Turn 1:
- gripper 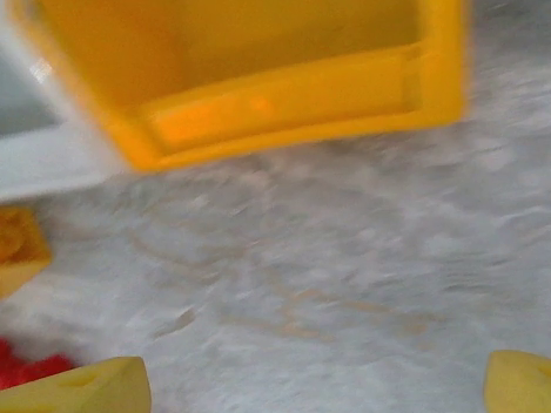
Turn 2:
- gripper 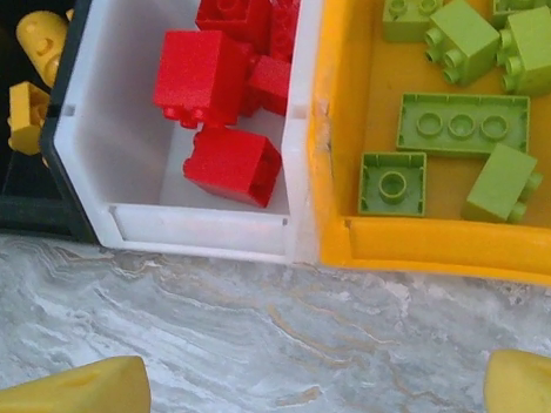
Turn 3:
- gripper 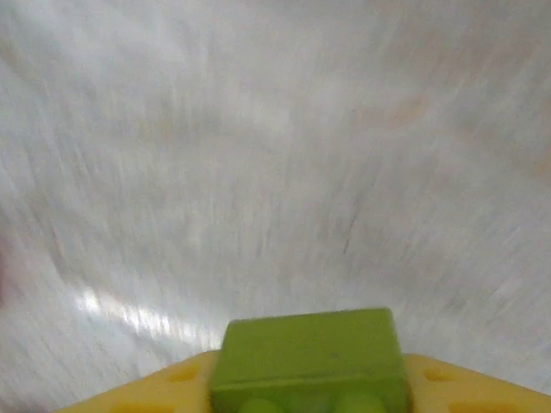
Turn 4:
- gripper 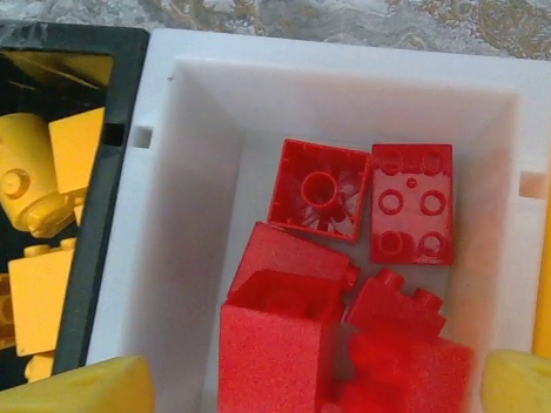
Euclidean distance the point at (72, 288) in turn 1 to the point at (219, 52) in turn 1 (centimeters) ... 13.2
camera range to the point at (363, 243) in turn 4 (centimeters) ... 19.3
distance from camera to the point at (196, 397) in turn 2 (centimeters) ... 25.0
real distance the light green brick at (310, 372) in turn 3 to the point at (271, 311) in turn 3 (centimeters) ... 8.8
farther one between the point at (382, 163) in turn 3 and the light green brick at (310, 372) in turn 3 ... point at (382, 163) in turn 3
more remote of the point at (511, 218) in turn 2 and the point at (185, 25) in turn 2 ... point at (185, 25) in turn 2
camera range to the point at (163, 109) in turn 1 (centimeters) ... 15.4
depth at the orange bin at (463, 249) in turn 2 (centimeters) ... 18.9
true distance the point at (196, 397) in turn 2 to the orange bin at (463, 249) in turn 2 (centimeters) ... 16.0
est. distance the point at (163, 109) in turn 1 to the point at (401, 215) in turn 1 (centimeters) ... 9.3
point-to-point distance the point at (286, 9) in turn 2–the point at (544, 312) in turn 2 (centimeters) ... 21.4
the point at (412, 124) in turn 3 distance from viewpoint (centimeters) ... 14.8
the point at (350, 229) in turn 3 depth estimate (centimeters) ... 15.4
